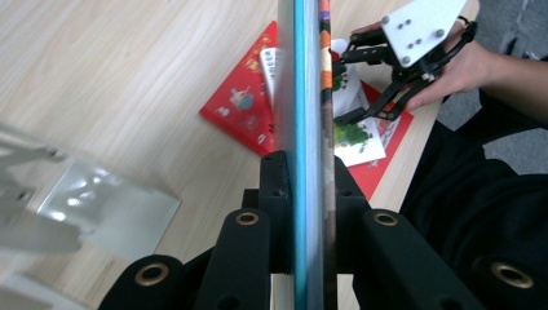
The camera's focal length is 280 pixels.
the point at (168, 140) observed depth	13.9 inches
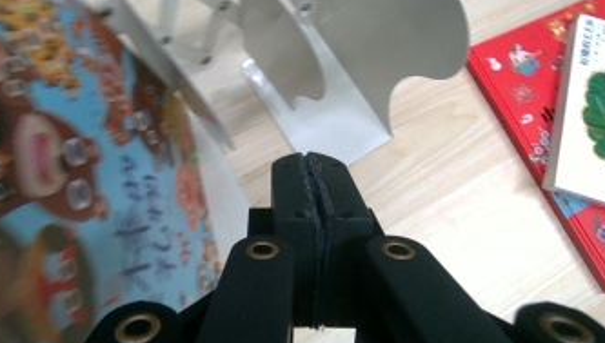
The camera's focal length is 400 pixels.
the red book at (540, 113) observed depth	14.9 inches
